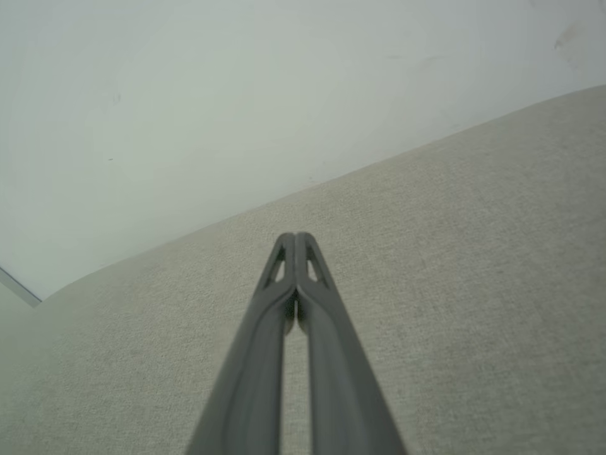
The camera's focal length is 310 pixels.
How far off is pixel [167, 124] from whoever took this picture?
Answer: It's roughly 604mm from the lens.
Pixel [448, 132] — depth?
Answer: The depth is 581mm.
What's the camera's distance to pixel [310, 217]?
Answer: Approximately 382mm.
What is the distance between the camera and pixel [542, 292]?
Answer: Depth: 194mm.
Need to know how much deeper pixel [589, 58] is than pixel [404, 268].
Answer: 244mm, approximately.
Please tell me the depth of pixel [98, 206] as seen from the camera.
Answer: It's about 734mm away.
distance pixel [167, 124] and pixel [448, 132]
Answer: About 543mm apart.
